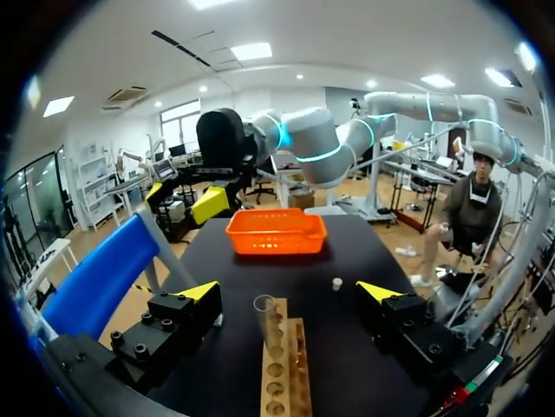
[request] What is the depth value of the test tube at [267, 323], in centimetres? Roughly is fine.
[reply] Somewhere near 17 centimetres.
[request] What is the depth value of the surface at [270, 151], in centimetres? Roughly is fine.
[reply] Somewhere near 35 centimetres.
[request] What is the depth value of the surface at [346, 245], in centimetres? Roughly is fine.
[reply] Somewhere near 58 centimetres.
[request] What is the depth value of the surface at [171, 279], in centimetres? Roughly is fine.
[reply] Somewhere near 44 centimetres.
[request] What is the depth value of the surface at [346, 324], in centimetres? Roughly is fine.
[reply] Somewhere near 32 centimetres.
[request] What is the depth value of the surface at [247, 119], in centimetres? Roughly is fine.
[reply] Somewhere near 31 centimetres.
